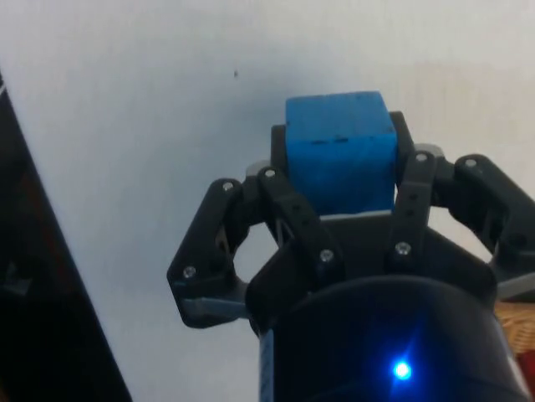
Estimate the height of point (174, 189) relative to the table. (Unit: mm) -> It's 0 mm up.
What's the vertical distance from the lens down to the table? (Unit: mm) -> The camera is at 331 mm.
